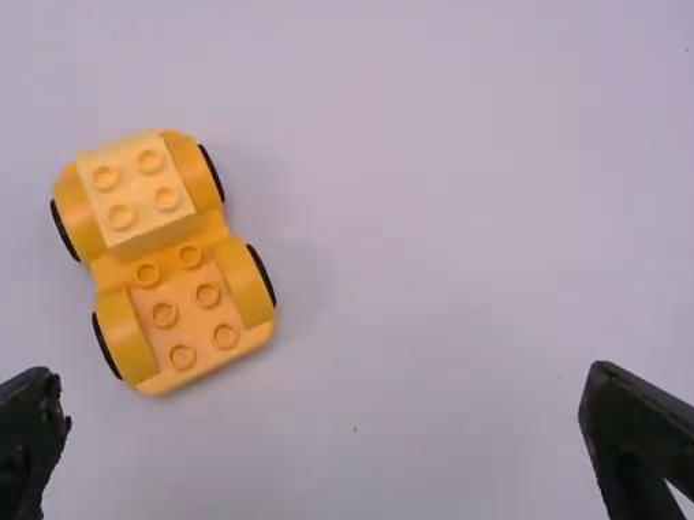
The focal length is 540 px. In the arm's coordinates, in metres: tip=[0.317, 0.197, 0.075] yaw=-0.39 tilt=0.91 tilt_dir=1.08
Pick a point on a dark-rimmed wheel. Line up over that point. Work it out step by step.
Dark-rimmed wheel: pixel (103, 344)
Going straight down, the gripper lands at: (287, 429)
Error right in the picture: about -0.063 m
Error up in the picture: about 0.025 m
Picture right, in the arm's axes = (cos(yaw), sin(yaw)) = (cos(-0.39), sin(-0.39)) = (0.925, -0.380)
Picture up, in the arm's axes = (-sin(yaw), cos(yaw)) = (0.380, 0.925)
Move = error right * picture right + error up * picture up = -0.063 * (0.925, -0.380) + 0.025 * (0.380, 0.925) = (-0.049, 0.047) m
Target = tip + move = (0.317, 0.197) + (-0.049, 0.047) = (0.268, 0.244) m
Length of the move = sqrt((-0.049)^2 + 0.047^2) = 0.068 m
Lined up already (within 0.02 m)? 0.068 >= 0.02, so no
